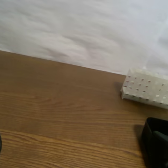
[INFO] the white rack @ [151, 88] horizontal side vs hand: right
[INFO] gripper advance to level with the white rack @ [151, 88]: 35 centimetres
